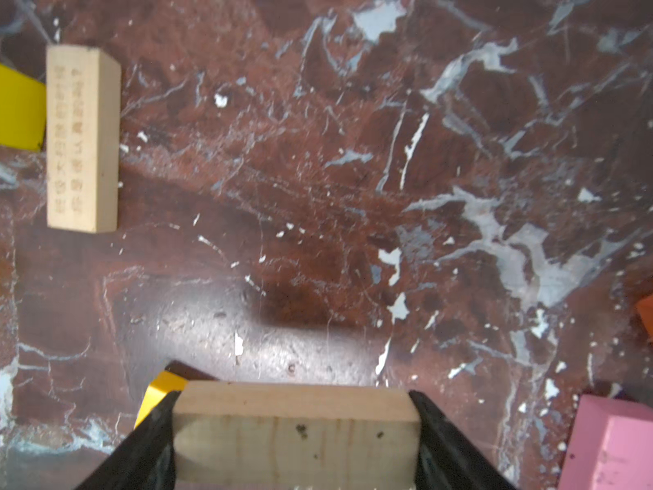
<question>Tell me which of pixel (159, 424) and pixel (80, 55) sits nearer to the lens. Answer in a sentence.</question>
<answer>Pixel (159, 424) is closer.</answer>
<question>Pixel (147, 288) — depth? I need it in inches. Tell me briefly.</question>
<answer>About 5.3 inches from the camera.</answer>
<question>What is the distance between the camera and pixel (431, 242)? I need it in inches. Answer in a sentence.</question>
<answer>Its depth is about 5.5 inches.</answer>
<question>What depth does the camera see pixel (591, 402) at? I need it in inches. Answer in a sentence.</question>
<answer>I'd estimate 5.8 inches.</answer>
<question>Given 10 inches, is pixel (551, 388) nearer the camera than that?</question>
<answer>Yes</answer>
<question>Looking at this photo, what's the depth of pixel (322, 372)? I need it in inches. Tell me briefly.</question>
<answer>Roughly 5.7 inches from the viewpoint.</answer>
